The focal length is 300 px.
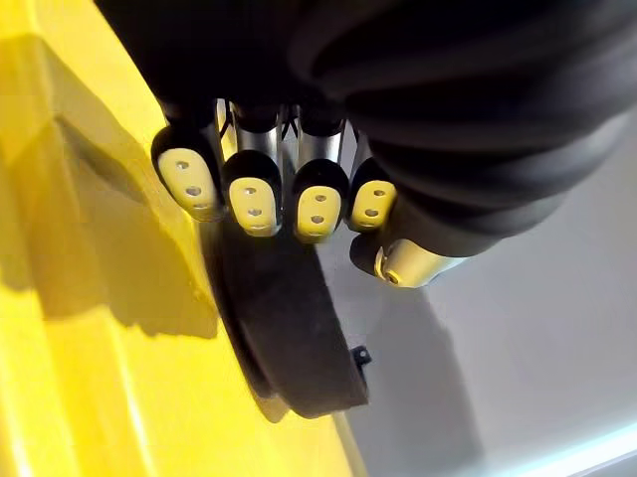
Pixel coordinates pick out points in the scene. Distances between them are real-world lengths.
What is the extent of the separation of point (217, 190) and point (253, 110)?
0.030 m

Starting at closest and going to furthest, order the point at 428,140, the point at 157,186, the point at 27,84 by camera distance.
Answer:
the point at 428,140 < the point at 27,84 < the point at 157,186

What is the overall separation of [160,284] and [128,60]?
4.57 inches

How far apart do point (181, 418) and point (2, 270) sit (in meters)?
0.050

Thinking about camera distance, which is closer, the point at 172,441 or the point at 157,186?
the point at 172,441

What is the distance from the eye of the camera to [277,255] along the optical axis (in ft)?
0.460

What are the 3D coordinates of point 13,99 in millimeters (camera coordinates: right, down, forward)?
(-81, -39, 76)

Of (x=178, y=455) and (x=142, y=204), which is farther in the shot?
(x=142, y=204)

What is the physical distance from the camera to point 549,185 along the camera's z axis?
0.181 ft

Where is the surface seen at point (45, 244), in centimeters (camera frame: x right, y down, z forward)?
(-6.1, -0.1, 6.5)

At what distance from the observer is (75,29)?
0.335 ft

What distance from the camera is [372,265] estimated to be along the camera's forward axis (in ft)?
0.392

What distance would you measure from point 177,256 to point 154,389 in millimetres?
49

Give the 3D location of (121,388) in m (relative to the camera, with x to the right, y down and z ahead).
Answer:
(-0.043, 0.029, 0.063)

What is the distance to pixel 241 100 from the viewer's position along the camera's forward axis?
0.072 metres

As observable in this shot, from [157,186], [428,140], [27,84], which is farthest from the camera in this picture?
[157,186]

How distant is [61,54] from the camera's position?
0.090 m

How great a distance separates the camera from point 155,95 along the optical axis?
7.4 cm

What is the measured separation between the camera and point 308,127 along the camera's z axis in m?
0.111

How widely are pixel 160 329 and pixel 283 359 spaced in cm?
7.1

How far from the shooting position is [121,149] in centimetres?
10.2

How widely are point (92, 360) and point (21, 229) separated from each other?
0.033 m
